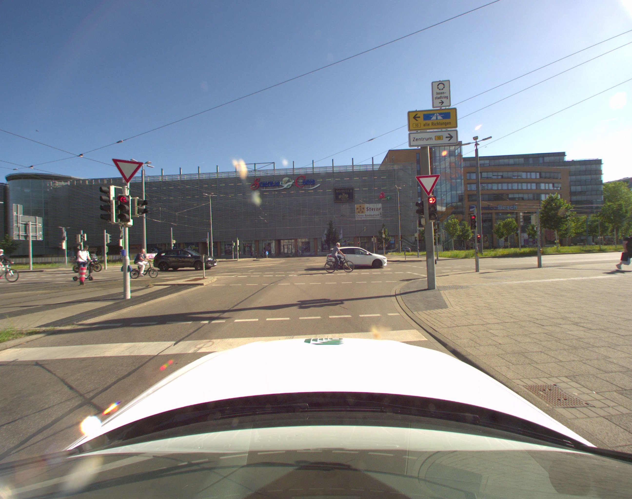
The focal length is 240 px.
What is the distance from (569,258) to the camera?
19844 mm

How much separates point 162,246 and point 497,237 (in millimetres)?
93722

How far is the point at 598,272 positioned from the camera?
32.8 feet

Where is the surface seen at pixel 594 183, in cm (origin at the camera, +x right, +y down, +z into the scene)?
(8436, -1957, 7290)

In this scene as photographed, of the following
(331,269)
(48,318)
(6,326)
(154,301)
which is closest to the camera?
(6,326)

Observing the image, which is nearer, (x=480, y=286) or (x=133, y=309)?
(x=133, y=309)

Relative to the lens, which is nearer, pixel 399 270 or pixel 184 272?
pixel 399 270

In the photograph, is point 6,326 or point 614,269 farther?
point 614,269

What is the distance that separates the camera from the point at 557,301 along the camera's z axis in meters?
5.52

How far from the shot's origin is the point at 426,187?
8.29m

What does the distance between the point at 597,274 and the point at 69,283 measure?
2396 centimetres

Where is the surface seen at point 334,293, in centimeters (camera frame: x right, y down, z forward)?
(47, 153, 800)

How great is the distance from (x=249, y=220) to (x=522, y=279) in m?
62.1

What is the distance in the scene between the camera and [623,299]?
5.39 m

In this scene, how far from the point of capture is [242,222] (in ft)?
211

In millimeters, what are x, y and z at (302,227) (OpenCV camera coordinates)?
(-4849, -5345, 63339)

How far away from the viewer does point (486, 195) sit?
220ft

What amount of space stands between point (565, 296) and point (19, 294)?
17641 millimetres

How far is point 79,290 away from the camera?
30.7 ft

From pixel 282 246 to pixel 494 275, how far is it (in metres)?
58.4

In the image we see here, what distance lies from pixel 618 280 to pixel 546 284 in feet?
8.32

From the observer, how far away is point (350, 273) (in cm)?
1368

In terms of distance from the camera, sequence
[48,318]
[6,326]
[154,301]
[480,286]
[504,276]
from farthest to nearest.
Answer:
[504,276] > [480,286] > [154,301] > [48,318] > [6,326]
